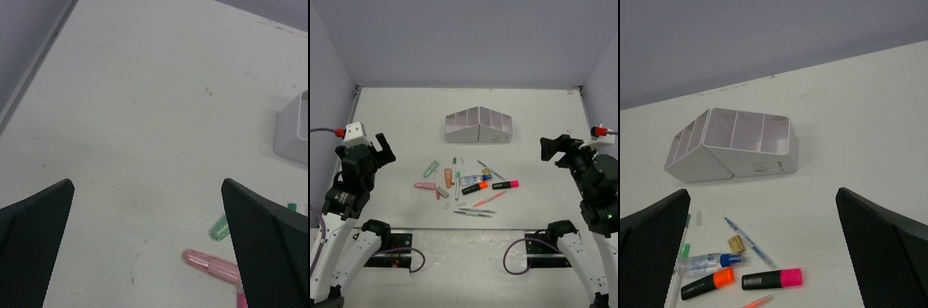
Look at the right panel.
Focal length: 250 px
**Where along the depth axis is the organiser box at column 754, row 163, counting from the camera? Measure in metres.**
It's roughly 0.500 metres from the lens.

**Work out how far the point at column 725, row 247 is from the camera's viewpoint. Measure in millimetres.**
It's roughly 483 millimetres from the lens.

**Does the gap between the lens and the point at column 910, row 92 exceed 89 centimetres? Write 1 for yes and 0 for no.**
0

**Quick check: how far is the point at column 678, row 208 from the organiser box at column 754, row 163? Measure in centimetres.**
approx 37.3 centimetres

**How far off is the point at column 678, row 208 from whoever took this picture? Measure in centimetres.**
12.8 centimetres.

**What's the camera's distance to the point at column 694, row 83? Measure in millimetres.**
793 millimetres or so.

